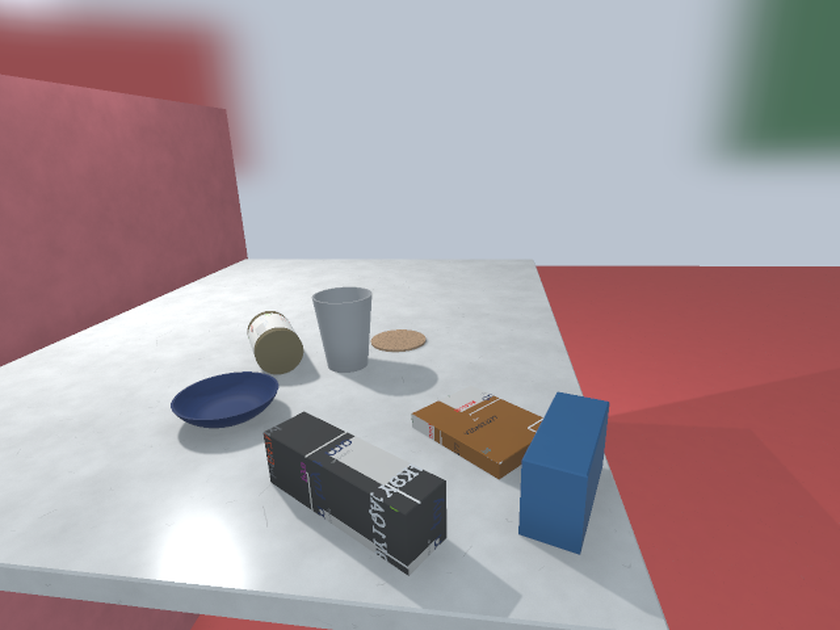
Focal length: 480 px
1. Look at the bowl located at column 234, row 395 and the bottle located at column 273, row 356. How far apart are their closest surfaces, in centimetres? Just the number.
3.7
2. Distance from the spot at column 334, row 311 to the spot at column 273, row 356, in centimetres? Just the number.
11.7
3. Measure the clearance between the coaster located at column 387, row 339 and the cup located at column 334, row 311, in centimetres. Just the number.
3.7
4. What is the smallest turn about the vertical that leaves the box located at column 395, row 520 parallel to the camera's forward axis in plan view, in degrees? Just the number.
50
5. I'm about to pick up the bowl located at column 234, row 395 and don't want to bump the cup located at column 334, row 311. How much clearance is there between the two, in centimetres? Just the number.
9.5
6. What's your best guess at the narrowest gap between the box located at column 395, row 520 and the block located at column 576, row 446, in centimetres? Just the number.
5.9
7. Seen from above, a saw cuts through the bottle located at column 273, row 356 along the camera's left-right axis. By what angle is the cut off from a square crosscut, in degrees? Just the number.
24
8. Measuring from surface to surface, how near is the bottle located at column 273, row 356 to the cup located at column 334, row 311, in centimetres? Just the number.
2.8
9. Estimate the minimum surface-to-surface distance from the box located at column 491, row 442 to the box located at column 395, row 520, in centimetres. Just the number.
9.0
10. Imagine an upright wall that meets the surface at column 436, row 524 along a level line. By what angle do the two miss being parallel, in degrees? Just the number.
0
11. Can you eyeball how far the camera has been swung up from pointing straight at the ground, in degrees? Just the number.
71
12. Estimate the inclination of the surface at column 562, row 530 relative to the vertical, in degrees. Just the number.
0
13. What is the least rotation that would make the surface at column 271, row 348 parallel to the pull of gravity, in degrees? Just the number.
0
